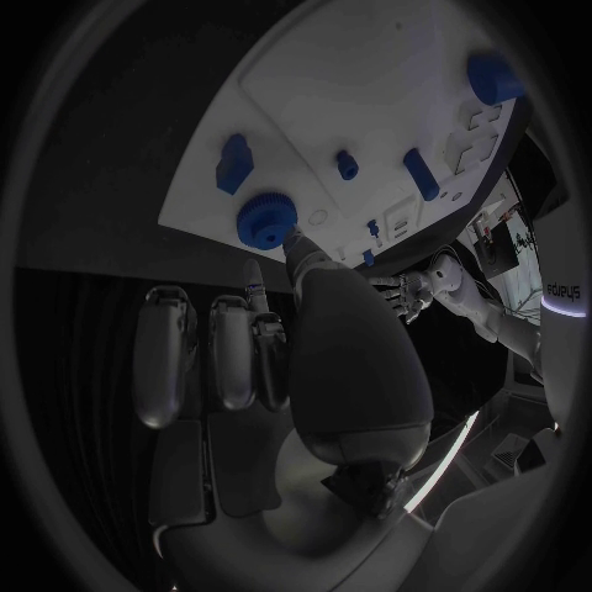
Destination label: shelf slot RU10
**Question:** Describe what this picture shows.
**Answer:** A dim wrist-camera view shows a robotic hand reaching toward blue parts on a white board, with a second robotic hand and arm off to the right.

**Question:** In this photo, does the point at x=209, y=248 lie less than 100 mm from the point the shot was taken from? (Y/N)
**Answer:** N.

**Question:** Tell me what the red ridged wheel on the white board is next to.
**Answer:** The ridged wheel on the white board is blue, not red, and a robotic fingertip is right next to it.

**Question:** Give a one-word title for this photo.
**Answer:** Robotics

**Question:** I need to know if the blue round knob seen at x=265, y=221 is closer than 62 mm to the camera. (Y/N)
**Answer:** N.

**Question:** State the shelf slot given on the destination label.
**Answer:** The destination label gives shelf slot RU10.

